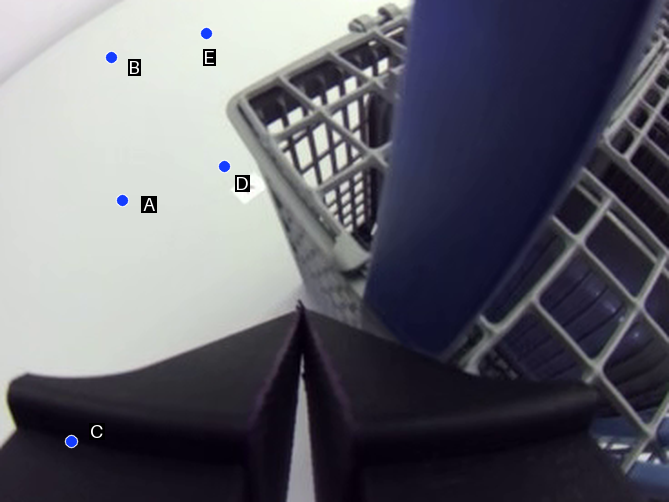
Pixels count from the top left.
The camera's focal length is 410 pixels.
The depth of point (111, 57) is 33 cm.
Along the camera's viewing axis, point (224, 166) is 25 cm out.
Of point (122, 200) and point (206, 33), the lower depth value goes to point (122, 200).
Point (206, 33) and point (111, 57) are 10 cm apart.
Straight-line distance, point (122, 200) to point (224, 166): 7 cm.
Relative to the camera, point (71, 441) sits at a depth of 4 cm.
